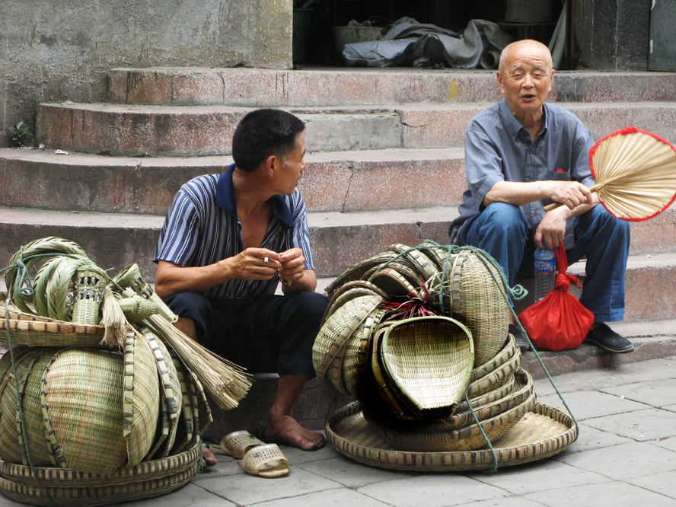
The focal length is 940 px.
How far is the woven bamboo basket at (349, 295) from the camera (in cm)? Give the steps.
Edges: (322, 319), (387, 295)
Real size ≈ 25.5 cm
Size in pixels = sqrt((387 - 322)^2 + (319 - 295)^2) = 69 px
Distance = focal length * real size / size in pixels = 940 * 25.5 / 69 = 347.4 cm
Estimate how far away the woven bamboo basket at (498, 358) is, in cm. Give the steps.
Edges: (514, 339), (471, 382)
Real size ≈ 22.1 cm
Size in pixels = sqrt((514 - 471)^2 + (382 - 339)^2) = 61 px
Distance = focal length * real size / size in pixels = 940 * 22.1 / 61 = 340.6 cm
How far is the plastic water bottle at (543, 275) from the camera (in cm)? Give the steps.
Edges: (539, 248), (539, 300)
Real size ≈ 23.9 cm
Size in pixels = 300 - 248 = 52 px
Distance = focal length * real size / size in pixels = 940 * 23.9 / 52 = 432.0 cm
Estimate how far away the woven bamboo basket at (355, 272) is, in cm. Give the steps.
Edges: (324, 290), (393, 254)
Real size ≈ 30.3 cm
Size in pixels = sqrt((393 - 324)^2 + (290 - 254)^2) = 78 px
Distance = focal length * real size / size in pixels = 940 * 30.3 / 78 = 365.2 cm
